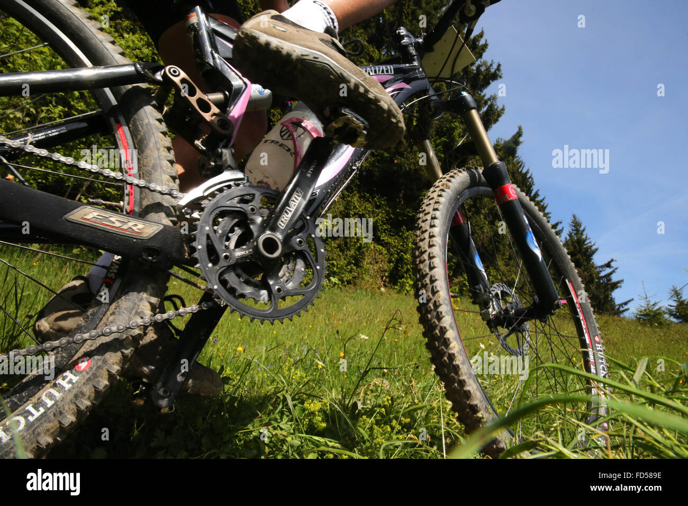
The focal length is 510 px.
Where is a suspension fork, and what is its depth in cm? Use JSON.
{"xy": [507, 211], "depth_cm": 98.1}
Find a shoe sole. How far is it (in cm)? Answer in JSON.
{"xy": [322, 74], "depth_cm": 65.6}
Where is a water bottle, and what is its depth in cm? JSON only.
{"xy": [283, 148], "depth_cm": 77.6}
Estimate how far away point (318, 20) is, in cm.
77.0
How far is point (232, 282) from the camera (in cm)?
64.3
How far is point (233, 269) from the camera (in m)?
0.662
